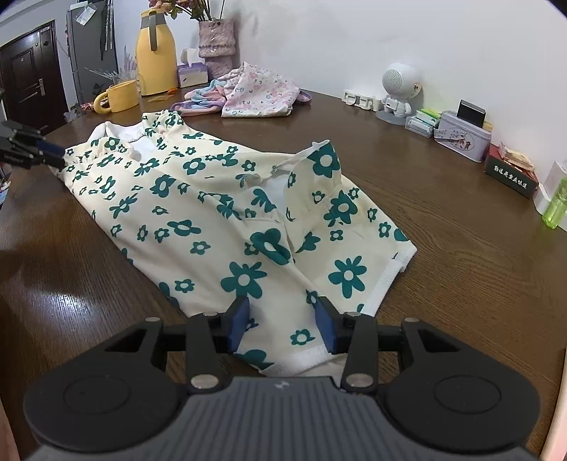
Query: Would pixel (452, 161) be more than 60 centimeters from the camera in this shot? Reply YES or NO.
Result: NO.
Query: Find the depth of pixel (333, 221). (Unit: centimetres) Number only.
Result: 22.1
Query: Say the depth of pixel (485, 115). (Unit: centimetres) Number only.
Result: 36.7
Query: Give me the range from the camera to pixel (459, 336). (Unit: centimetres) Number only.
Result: 15.1
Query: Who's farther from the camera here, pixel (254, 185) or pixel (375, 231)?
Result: pixel (254, 185)
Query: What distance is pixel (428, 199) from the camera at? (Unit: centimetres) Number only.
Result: 27.3
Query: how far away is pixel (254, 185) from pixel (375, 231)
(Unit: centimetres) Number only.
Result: 12.2
